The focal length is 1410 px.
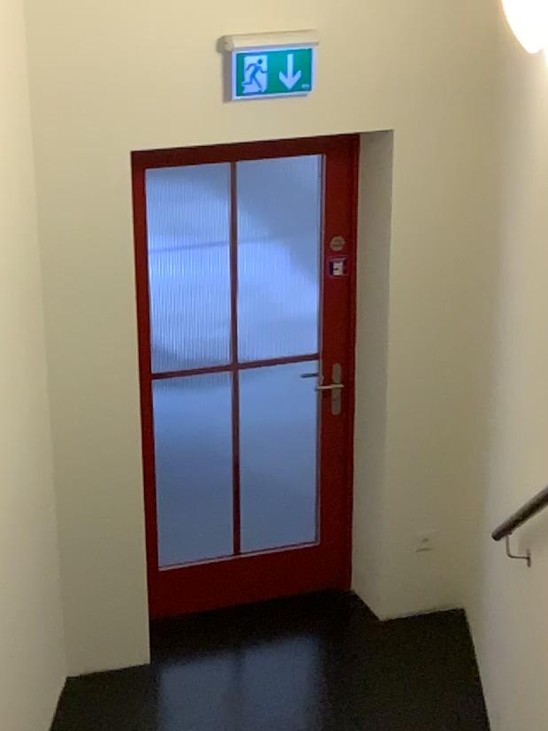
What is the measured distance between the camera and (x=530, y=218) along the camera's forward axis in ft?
14.3

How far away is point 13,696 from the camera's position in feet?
14.7

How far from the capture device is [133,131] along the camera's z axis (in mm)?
4980

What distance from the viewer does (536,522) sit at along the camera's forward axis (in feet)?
13.2

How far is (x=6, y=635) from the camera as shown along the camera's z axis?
171 inches

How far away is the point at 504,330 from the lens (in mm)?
4793
